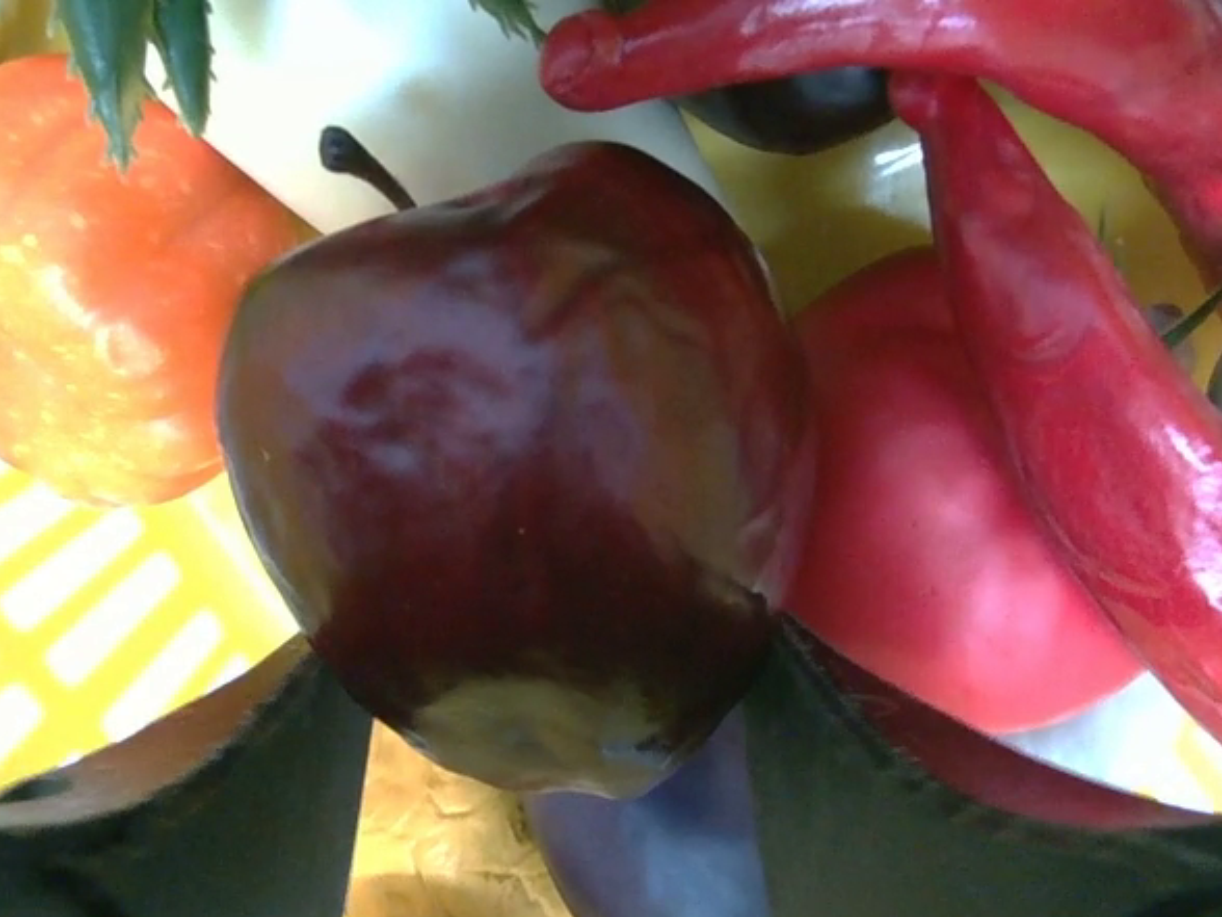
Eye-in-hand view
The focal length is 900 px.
Sweeping the dark red apple away from the red chili at (1119, 416) means moving it which way in the image, left or right?
(A) left
(B) right
A
To turn away from the red chili at (1119, 416), should the wrist camera pan left or right?
(A) right
(B) left
B
A point one quarter of the way from the dark red apple toward the red tomato at (934, 520) lies on which side of the dark red apple, right or left?
(A) right
(B) left
A
If the camera turned toward the red tomato at (934, 520) and badly overshot, from which edge of the view would the red tomato at (934, 520) leave, right or left?
(A) right
(B) left
B
